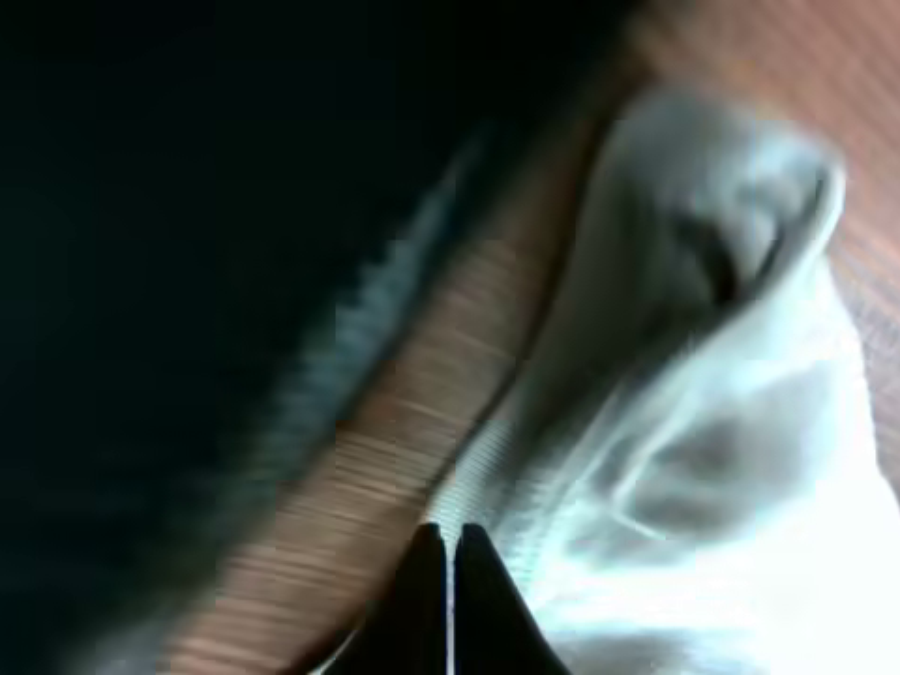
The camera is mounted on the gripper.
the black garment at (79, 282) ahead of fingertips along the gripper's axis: 0.3 inches
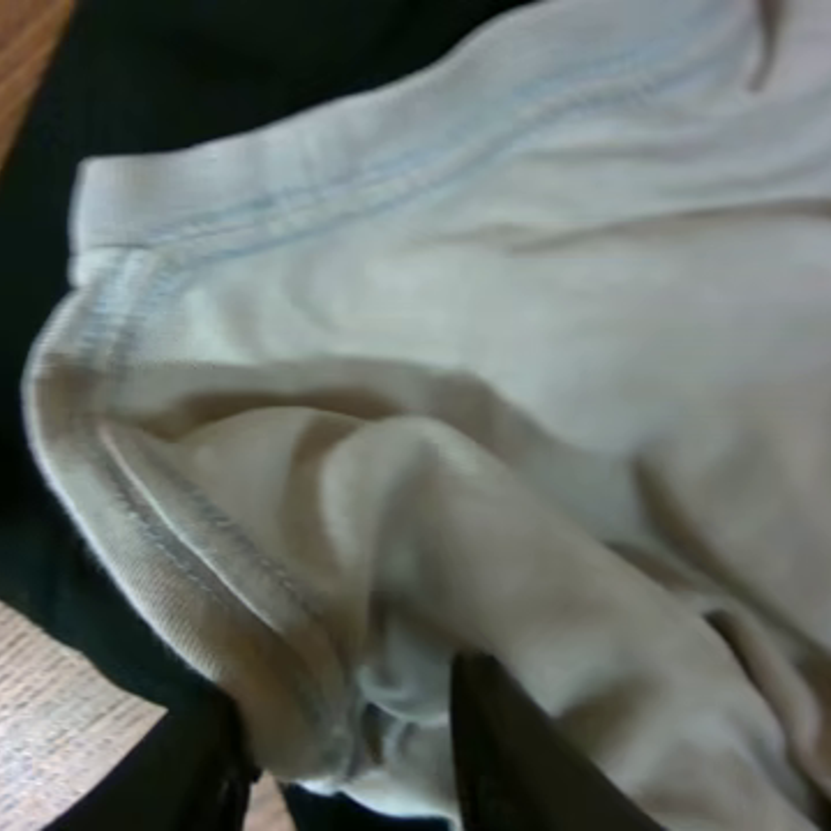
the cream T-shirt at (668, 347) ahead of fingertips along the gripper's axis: 1.2 inches
